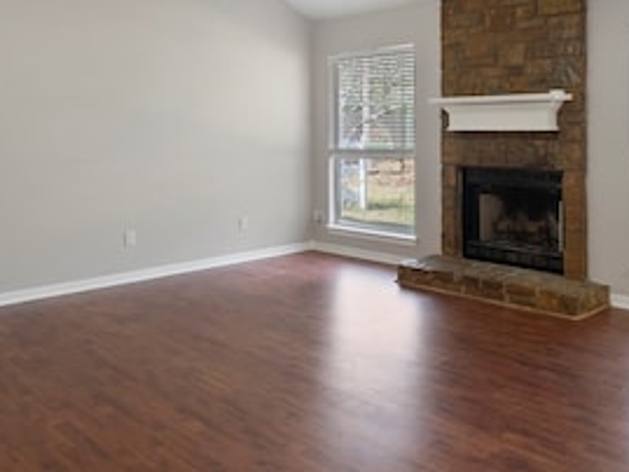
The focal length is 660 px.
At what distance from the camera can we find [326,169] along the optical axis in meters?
7.10

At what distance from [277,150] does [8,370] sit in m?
3.50

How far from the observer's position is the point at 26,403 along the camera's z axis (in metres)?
3.61

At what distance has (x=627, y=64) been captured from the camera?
14.3ft

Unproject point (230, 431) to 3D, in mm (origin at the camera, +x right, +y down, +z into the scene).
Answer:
(-339, 831, 3146)

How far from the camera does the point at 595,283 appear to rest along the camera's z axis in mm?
4727

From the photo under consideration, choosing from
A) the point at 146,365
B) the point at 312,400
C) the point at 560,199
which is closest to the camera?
the point at 312,400

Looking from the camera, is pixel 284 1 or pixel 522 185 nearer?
pixel 522 185

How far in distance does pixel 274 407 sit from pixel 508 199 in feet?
10.0

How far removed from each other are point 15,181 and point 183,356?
7.48 ft

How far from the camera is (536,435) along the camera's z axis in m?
2.87

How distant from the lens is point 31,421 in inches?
134

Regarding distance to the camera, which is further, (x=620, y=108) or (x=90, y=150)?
(x=90, y=150)

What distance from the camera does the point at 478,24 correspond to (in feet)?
17.2

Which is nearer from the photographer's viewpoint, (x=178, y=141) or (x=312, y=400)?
(x=312, y=400)

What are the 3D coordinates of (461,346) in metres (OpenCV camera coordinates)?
(0.91, 0.66, 4.04)

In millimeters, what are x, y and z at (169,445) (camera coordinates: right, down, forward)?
(-577, 852, 3065)

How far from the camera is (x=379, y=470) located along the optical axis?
8.86ft

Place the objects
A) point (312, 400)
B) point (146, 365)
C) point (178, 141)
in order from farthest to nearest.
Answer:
1. point (178, 141)
2. point (146, 365)
3. point (312, 400)

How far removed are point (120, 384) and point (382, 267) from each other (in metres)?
3.07

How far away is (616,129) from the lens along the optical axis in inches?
178

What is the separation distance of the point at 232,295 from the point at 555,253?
8.46ft

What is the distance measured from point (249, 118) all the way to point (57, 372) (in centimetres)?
333
